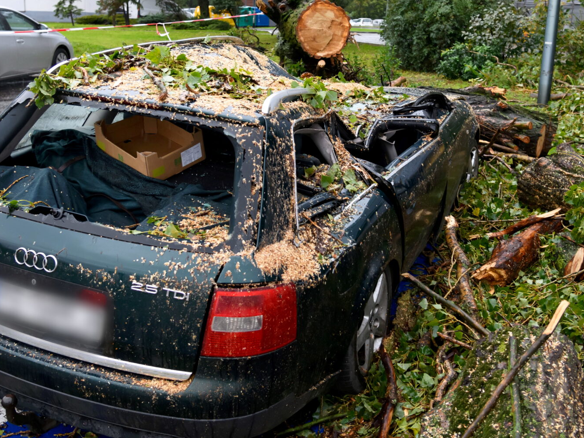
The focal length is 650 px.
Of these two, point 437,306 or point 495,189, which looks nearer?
point 437,306

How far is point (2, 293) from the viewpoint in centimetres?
265

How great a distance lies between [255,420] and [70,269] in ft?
3.10

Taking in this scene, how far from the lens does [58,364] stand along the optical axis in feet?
8.37

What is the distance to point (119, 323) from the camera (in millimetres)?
2485

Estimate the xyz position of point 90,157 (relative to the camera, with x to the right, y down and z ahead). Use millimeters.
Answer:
(-1098, -337, 3449)

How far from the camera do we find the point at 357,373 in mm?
3243

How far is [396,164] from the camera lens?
164 inches

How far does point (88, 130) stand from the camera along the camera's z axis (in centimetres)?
364

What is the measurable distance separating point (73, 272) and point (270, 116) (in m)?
1.08

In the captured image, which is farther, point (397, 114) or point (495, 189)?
point (495, 189)

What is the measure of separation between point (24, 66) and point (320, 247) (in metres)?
11.3

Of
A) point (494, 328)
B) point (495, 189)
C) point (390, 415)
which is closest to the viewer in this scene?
point (390, 415)

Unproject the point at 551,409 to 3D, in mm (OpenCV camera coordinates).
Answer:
(1050, 772, 2736)

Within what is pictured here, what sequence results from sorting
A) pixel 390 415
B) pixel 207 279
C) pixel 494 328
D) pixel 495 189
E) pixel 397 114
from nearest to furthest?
pixel 207 279
pixel 390 415
pixel 494 328
pixel 397 114
pixel 495 189

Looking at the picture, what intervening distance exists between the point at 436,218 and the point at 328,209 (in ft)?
6.45

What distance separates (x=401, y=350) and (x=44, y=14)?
52.9 m

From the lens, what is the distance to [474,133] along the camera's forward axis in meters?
6.64

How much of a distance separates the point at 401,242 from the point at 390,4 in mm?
18914

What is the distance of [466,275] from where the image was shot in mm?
4491

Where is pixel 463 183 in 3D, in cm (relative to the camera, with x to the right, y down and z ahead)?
(165, -34, 643)

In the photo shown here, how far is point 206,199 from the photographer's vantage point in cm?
310

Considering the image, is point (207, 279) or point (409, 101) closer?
point (207, 279)
